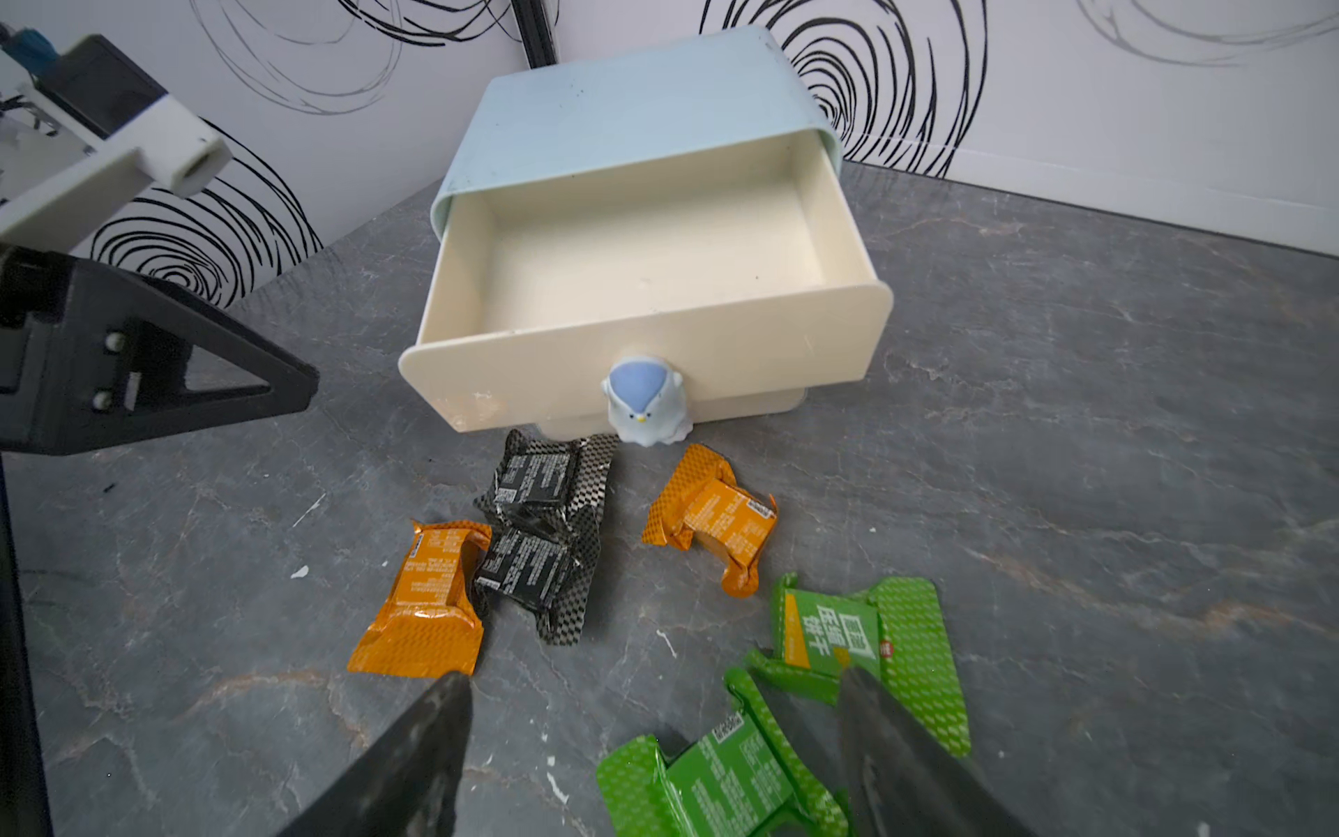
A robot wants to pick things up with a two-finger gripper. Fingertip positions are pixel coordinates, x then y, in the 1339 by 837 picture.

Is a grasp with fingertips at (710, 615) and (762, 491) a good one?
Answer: Yes

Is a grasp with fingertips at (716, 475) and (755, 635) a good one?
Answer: No

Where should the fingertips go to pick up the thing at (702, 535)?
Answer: [[644, 506], [785, 534]]

